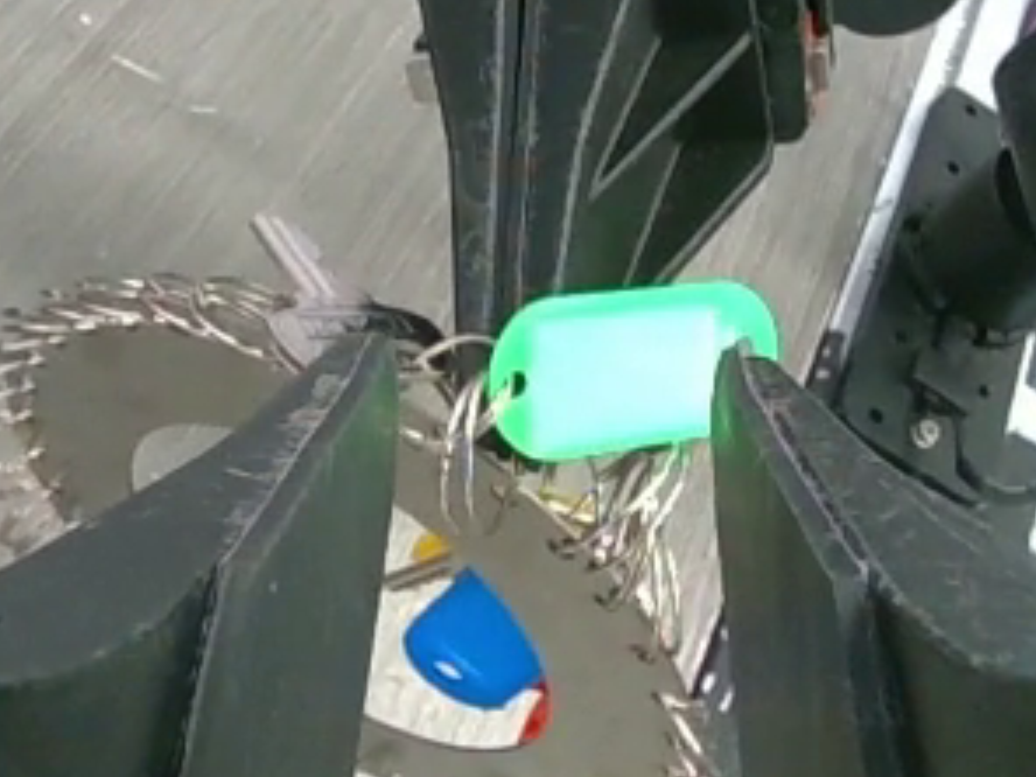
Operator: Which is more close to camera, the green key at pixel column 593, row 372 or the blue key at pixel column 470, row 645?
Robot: The green key
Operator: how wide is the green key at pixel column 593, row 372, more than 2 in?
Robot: Nope
